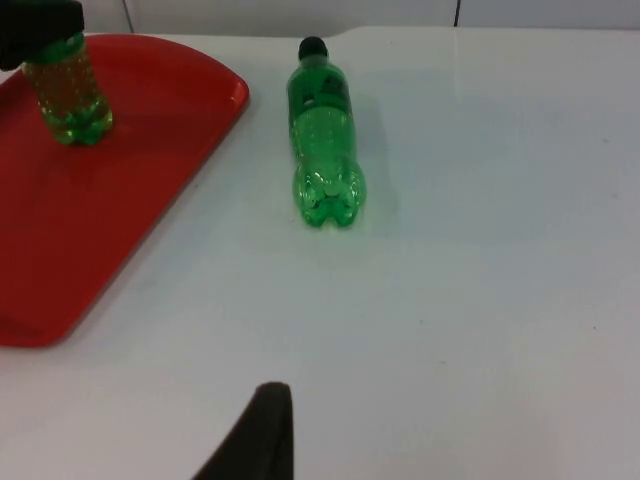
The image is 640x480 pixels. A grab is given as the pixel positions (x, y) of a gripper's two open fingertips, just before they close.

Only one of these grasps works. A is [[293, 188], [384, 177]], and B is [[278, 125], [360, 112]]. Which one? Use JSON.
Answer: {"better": "B", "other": "off_balance"}

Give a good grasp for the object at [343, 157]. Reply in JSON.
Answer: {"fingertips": [[277, 121], [361, 114]]}

